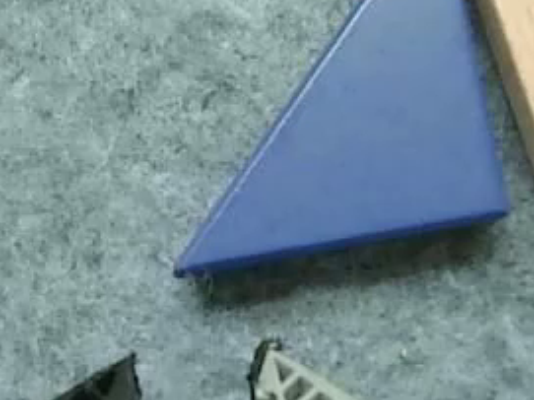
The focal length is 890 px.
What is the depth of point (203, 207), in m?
0.138
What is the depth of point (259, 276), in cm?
13.6
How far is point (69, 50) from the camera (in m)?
0.143
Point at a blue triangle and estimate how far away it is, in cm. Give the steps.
Pixel: (377, 150)
Edges: (301, 82), (493, 217)
Size in pixels = sqrt((493 - 301)^2 + (217 - 82)^2) = 235 px
Real size ≈ 3.3 cm
Distance = focal length * real size / size in pixels = 890 * 3.3 / 235 = 12.5 cm
